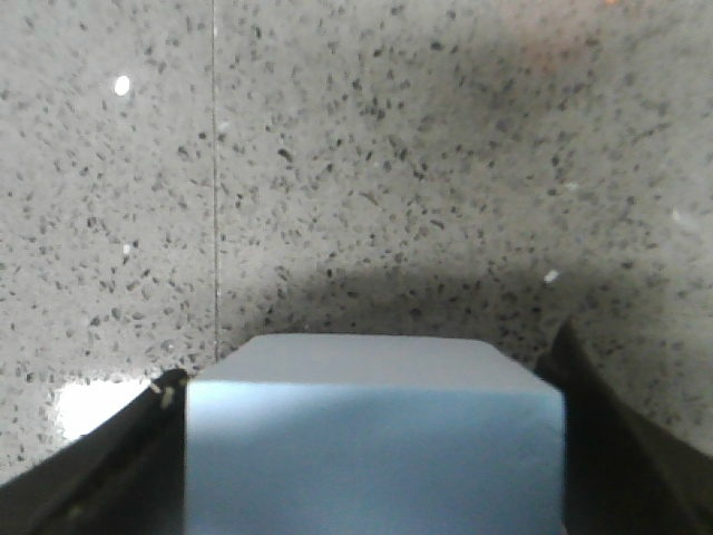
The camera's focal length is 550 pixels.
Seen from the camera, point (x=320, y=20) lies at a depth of 147 mm.
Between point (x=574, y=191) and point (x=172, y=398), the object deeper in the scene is point (x=574, y=191).
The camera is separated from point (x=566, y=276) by 145 mm.
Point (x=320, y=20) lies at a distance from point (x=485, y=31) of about 44 mm.
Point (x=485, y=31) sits 147 mm from the camera.
